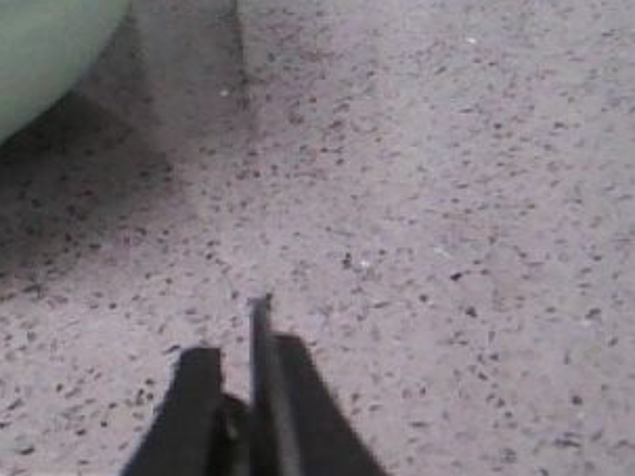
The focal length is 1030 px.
Q: Say how much deeper the spot at pixel [455, 162] sits than the spot at pixel [550, 330]. Tell me briefly.
A: Looks like 4.8 cm.
Q: How far back from the lens is the spot at pixel [263, 70]? Tell me briefly.
A: Maybe 30.4 cm.
Q: How far does the camera sit from the spot at pixel [330, 433]? Answer in a sentence.
A: The camera is 9.3 cm from the spot at pixel [330, 433].
Q: Estimate how far from the lens the spot at pixel [397, 24] is. Tell me briefly.
A: Around 32.4 cm.
Q: From where this photo was taken, how far away is the spot at pixel [472, 347]? Answer in a sentence.
A: It's 21.0 cm away.
Q: Guess how far the spot at pixel [61, 246] is from the lens. Tell me briefly.
A: 24.1 cm from the camera.
